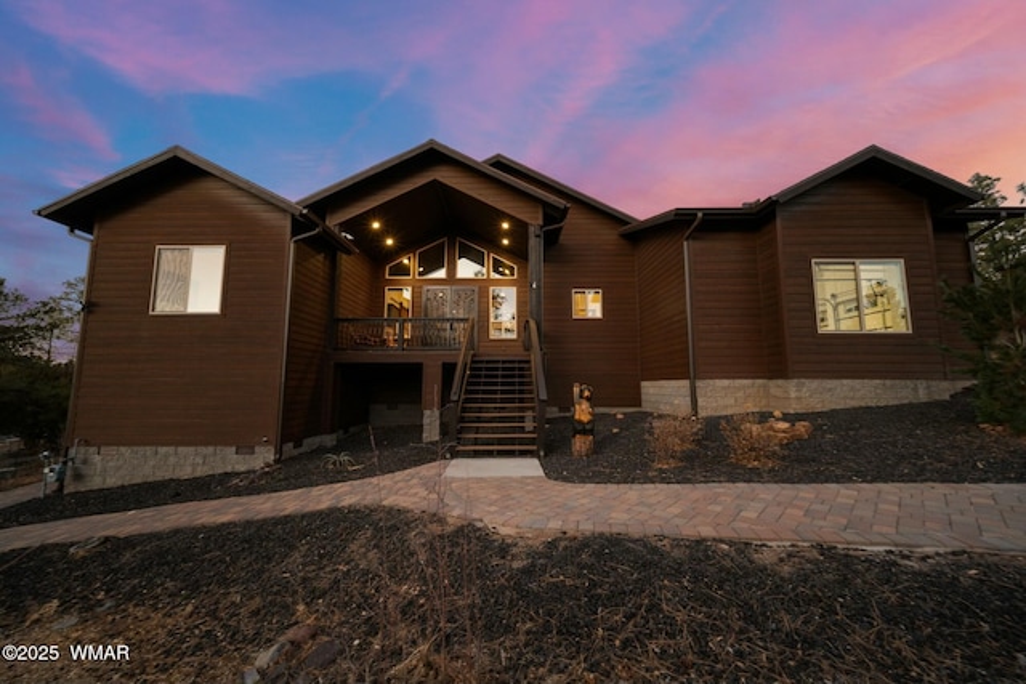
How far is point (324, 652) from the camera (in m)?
2.119
